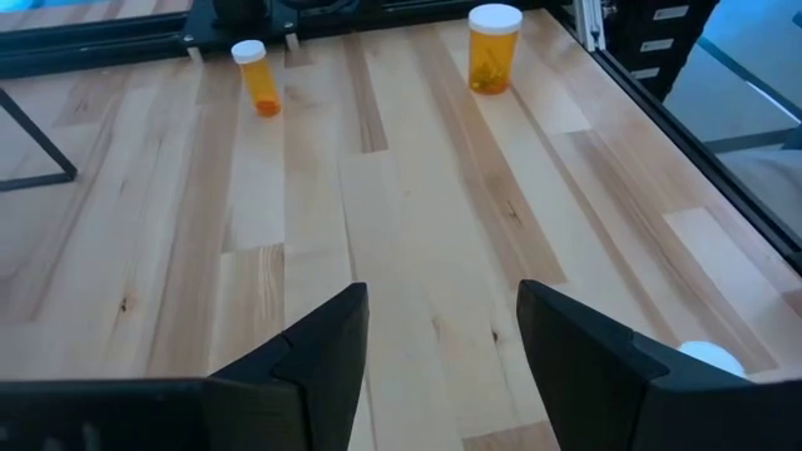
(1) How much should the claw move across and up or down to aim at the orange bottle at pixel column 248, row 54, in inches? Format: JSON Use signs: + is left and up.
Solution: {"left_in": 5.5, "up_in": 3.1}
(2) What's the along-axis gap between the gripper tips and the orange bottle at pixel column 248, row 54, in inches? Format: JSON
Solution: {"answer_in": 10.4}
